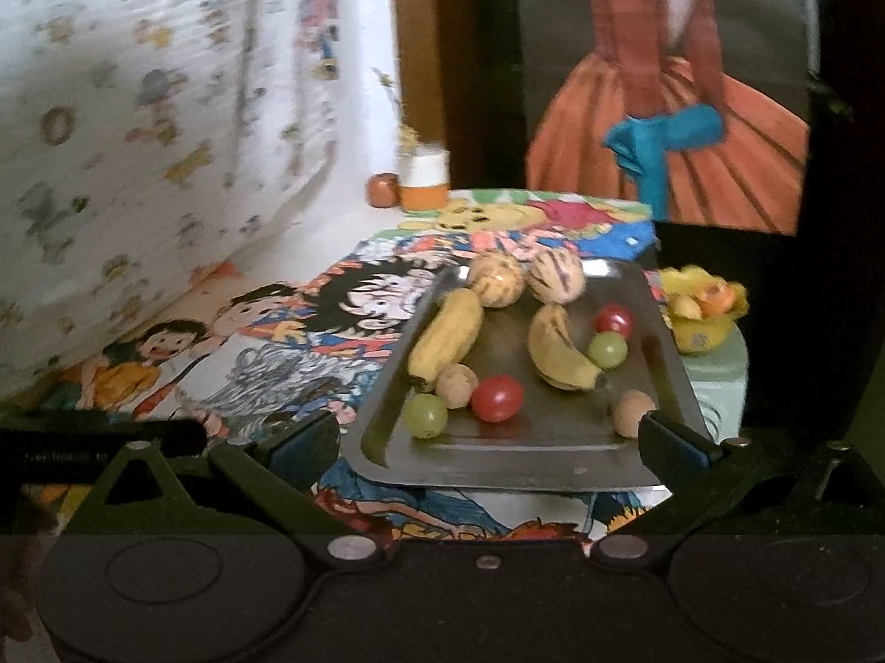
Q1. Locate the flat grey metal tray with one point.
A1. <521, 453>

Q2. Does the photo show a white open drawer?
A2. no

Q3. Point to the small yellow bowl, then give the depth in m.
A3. <701, 333>, 0.73 meters

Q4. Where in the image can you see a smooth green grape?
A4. <426, 416>

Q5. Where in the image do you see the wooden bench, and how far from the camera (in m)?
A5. wooden bench not visible

